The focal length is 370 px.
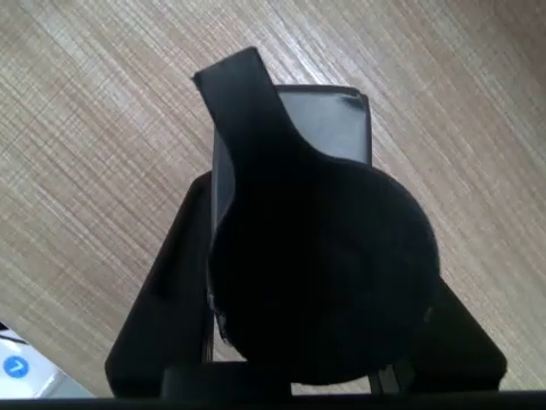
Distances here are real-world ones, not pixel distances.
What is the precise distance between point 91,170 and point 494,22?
203 mm

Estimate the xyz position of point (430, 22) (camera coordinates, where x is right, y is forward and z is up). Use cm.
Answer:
(7.3, 18.0, 8.6)

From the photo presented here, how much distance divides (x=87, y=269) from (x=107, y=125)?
7.1cm

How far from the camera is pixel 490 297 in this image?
20.9 centimetres

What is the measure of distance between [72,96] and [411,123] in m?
0.160

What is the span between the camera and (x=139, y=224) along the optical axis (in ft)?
0.579

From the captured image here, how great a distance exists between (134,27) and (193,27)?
0.026m

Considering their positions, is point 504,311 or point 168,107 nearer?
point 168,107

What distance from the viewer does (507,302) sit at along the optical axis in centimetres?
21.0

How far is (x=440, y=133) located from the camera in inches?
7.47

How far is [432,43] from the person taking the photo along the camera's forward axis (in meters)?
0.182

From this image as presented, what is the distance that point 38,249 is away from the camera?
172 mm

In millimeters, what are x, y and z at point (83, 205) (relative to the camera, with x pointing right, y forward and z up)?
(-90, 171, 0)

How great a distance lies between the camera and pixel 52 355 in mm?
182

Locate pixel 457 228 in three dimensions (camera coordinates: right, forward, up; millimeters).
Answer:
(94, 199, -12)

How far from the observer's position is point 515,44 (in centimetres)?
18.8

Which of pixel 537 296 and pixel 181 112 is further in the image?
pixel 537 296

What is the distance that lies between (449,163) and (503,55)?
0.056m

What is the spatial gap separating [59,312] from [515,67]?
0.255 meters

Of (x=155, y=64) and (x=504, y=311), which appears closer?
(x=155, y=64)

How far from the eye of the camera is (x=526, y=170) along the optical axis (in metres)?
0.199
